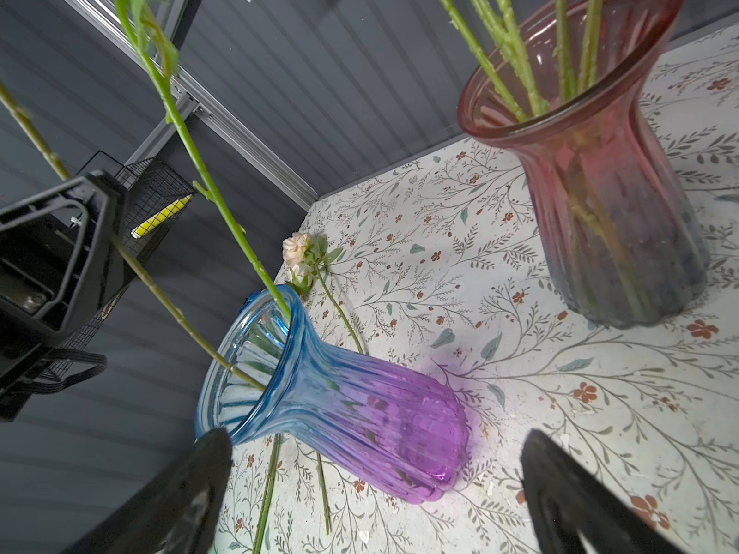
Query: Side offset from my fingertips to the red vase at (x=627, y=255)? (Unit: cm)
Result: 16.5 cm right to line up with the red vase at (x=627, y=255).
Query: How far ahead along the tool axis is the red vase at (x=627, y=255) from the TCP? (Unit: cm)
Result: About 11.9 cm.
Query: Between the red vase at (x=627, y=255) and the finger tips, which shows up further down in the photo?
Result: The finger tips are further down in the photo.
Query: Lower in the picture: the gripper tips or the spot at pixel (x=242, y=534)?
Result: The spot at pixel (x=242, y=534) is lower in the picture.
